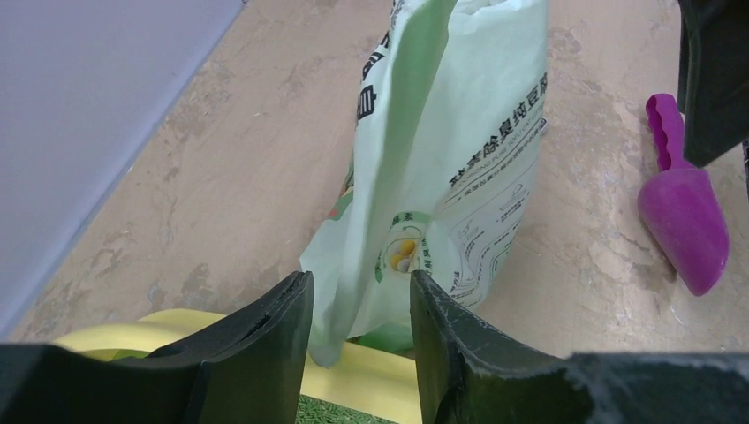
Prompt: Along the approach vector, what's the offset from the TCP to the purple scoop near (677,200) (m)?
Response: 0.139 m.

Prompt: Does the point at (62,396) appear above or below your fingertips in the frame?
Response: Below.

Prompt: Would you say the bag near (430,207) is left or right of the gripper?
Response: Right.

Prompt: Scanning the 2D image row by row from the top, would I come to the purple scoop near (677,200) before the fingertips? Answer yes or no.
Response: Yes.

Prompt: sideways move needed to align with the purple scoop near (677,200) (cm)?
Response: Right: 25.6 cm.

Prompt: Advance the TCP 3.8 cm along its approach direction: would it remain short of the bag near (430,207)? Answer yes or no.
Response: Yes.

